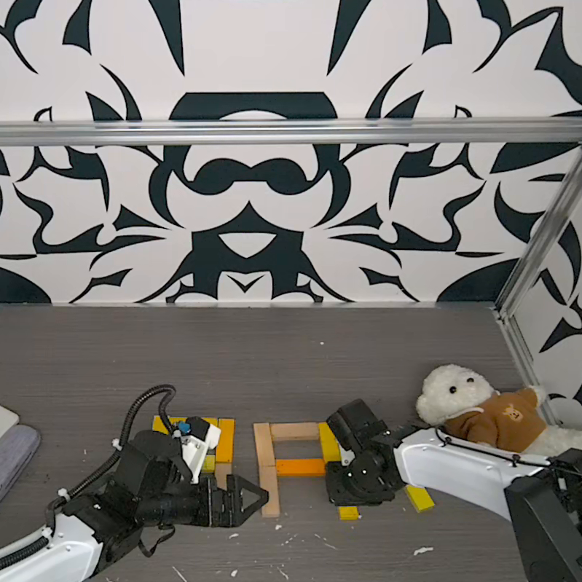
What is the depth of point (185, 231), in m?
1.129
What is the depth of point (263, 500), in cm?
75.8
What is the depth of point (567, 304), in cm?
107.1
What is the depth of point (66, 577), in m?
0.565
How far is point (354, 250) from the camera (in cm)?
117.0
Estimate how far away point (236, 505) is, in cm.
71.0
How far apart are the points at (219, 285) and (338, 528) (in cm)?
58.3
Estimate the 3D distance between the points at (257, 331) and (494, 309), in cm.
55.0
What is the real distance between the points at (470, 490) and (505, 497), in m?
0.069
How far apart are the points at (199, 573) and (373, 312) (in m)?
0.697
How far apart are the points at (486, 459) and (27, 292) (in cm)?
100.9
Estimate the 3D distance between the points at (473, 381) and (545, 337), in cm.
28.4
